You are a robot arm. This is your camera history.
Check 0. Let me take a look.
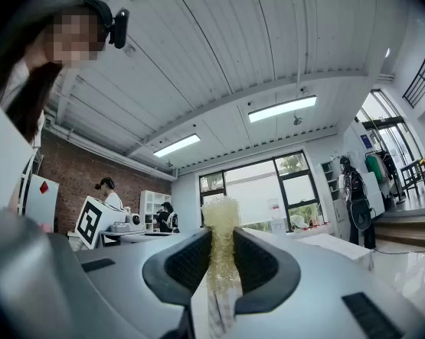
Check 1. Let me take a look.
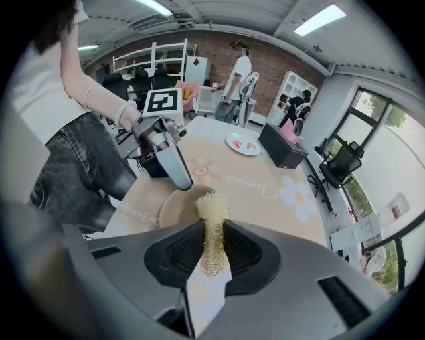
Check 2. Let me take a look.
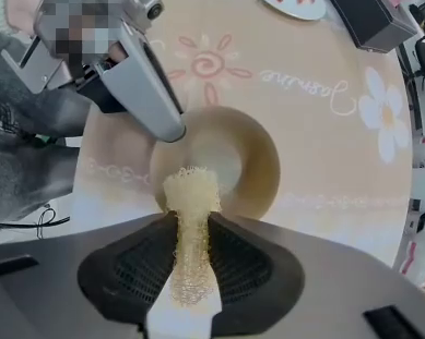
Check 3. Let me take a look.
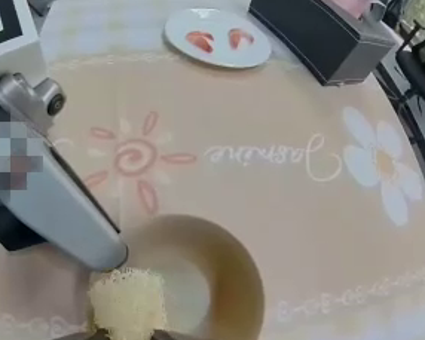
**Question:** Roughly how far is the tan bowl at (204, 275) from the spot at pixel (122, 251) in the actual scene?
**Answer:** 0.3 feet

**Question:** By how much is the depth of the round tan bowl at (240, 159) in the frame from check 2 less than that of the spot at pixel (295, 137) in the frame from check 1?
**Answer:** 0.5 feet

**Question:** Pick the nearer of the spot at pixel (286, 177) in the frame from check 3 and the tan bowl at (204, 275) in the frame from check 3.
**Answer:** the tan bowl at (204, 275) in the frame from check 3

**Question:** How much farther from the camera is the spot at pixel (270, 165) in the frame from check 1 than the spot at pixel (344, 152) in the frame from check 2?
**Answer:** 0.5 feet

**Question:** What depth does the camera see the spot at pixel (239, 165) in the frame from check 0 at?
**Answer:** 12.5 feet

